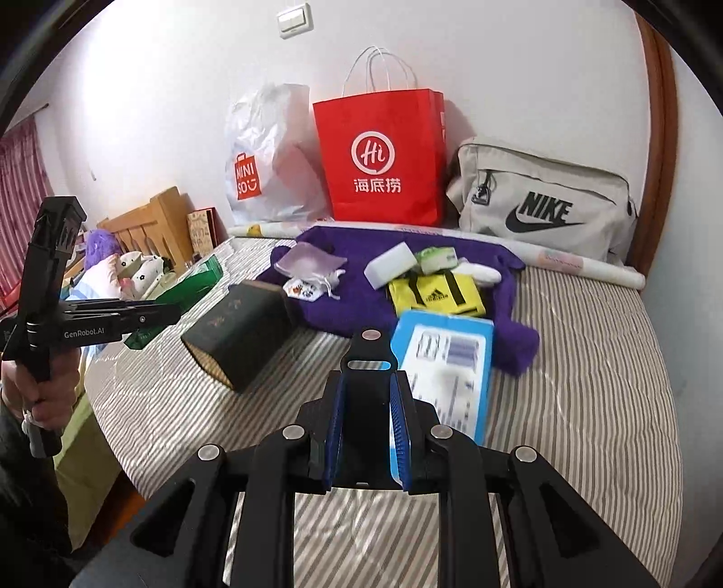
Operator: Given the point at (x=514, y=365) and the point at (x=194, y=256), return the one farther from the camera. Answer in a sentence.
Robot: The point at (x=194, y=256) lies farther out.
Operator: I'd like to know which is nearer the camera: the point at (x=246, y=150) or the point at (x=569, y=382). Tell me briefly.
Robot: The point at (x=569, y=382), by the look of it.
Operator: What's the distance to the point at (x=238, y=93) from the camera position? No need to be exact. Answer in a sentence.
Robot: The camera is 21 inches from the point at (x=238, y=93).
Operator: how far away is the point at (x=288, y=185) from the camera in this shot
No need to be exact. Answer in a sentence.
Robot: I'd say 20 inches.
